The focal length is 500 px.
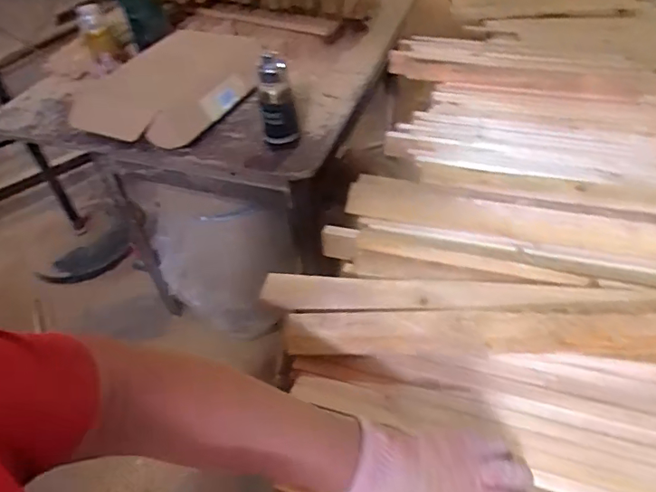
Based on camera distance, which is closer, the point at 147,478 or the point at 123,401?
the point at 123,401

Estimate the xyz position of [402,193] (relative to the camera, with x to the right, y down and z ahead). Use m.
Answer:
(0.117, -0.082, 0.790)

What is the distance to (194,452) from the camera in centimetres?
38.7

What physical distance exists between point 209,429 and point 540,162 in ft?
2.69

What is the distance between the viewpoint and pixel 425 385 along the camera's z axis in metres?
0.58

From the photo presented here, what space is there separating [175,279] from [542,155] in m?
1.04

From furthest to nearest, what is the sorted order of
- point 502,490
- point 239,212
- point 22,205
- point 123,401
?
1. point 22,205
2. point 239,212
3. point 502,490
4. point 123,401

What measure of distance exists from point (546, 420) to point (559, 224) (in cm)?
31.4

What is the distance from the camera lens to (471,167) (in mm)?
980

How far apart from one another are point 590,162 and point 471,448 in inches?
28.98

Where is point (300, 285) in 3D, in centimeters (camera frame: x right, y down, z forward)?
(-3.5, 5.1, 65.4)

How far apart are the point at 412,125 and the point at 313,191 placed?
15.43 inches

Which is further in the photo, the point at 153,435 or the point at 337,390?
the point at 337,390

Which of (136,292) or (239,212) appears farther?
(136,292)

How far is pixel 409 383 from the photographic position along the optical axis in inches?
22.97

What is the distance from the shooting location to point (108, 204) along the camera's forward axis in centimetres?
240.7

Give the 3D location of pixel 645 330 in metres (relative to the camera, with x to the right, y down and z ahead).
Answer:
(0.348, 0.093, 0.551)

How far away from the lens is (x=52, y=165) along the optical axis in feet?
7.17

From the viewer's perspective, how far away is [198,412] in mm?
381

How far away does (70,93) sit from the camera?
135.7 cm

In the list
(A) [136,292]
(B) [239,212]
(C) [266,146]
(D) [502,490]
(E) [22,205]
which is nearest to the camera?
(D) [502,490]

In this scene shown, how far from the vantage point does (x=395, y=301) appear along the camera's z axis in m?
0.62

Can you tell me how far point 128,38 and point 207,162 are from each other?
1.609 ft
